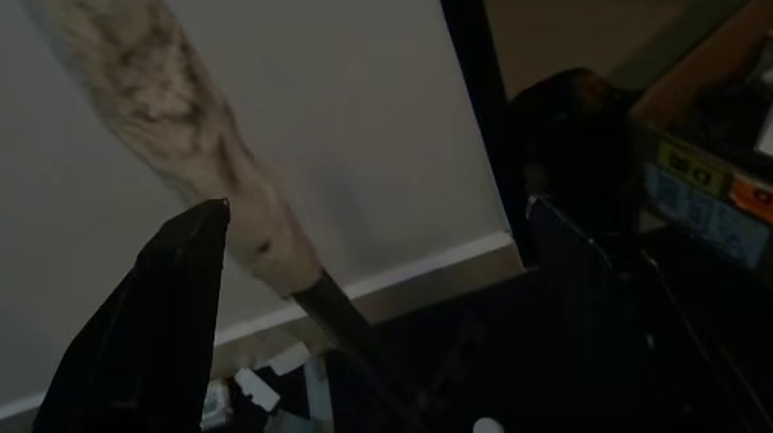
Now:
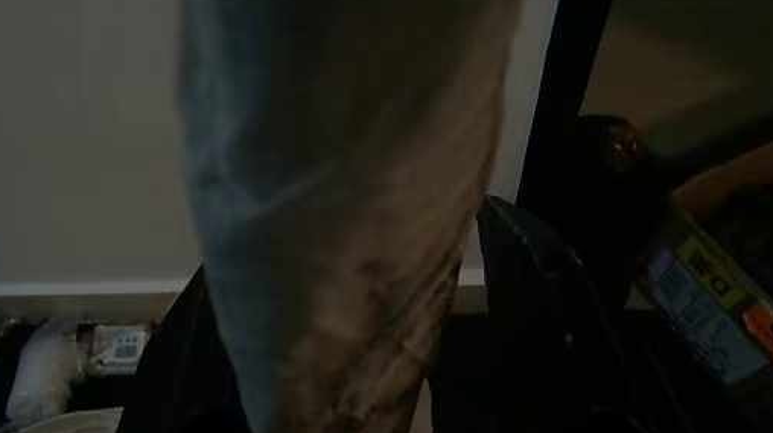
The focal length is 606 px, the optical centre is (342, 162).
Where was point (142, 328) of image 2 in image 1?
[218, 383]
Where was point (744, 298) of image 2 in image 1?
[724, 179]
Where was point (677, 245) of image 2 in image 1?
[655, 155]
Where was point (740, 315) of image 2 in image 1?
[728, 195]
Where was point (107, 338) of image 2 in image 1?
hidden
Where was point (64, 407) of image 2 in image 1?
out of view
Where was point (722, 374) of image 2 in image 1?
[744, 260]
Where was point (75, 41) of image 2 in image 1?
[79, 135]
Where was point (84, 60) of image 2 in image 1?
[90, 148]
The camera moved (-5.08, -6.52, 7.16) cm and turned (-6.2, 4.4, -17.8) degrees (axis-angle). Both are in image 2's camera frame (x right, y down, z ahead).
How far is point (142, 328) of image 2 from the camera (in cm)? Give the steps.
Match in image 1: (218, 383)
Lens distortion: small
Corrected for the turn = (218, 383) rotated by (6.2, -4.4, 17.8) degrees = (122, 262)
Parallax in y = 262 − 328 = -66 px
Pixels from centre = 262 − 162 = 100 px
Depth = (focal length × move down − pixels from centre × move ahead) / parallax = (606 × (-6.52) − 100 × 7.16) / (-66) = (-3951.12 − 716) / (-66) = -4667.12 / (-66) = 70.7 cm
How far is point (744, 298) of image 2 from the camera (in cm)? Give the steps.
Match in image 1: (724, 179)
Lens distortion: small
Corrected for the turn = (724, 179) rotated by (6.2, -4.4, 17.8) degrees = (648, 219)
Parallax in x = 648 − 744 = -96 px
Pixels from centre = 648 − 342 = 306 px
Depth = (focal length × move right − pixels from centre × move ahead) / parallax = (606 × (-5.08) − 306 × 7.16) / (-96) = (-3078.48 − 2190.96) / (-96) = -5269.44 / (-96) = 54.9 cm
